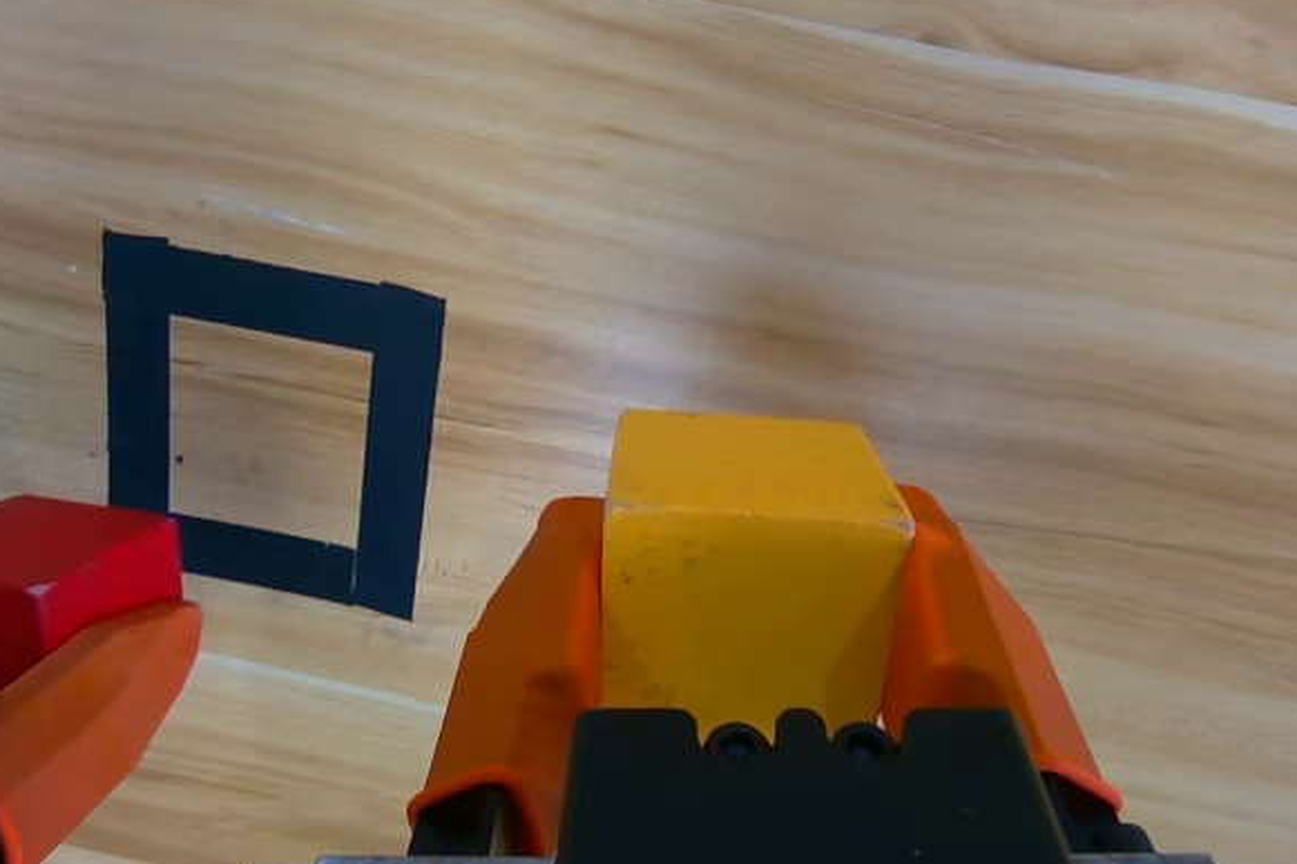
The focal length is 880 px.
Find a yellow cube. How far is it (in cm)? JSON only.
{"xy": [757, 534], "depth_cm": 12.2}
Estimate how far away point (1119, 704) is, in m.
0.263
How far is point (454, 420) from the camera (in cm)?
25.6
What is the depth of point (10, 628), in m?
0.171
